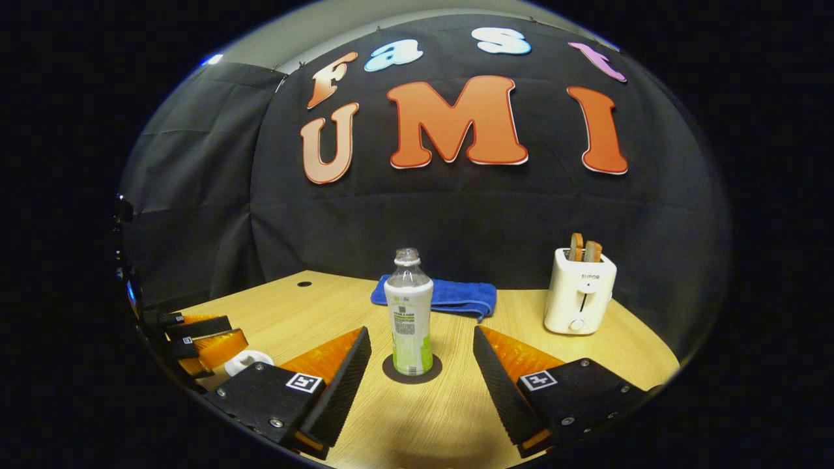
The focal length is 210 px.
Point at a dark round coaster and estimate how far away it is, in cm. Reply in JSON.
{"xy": [409, 380], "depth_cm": 22.8}
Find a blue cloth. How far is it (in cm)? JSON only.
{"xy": [459, 297], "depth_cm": 44.5}
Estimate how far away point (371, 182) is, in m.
0.551
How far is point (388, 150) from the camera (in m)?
0.510
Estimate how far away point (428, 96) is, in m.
0.435
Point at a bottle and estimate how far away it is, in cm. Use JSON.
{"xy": [409, 285], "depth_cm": 21.4}
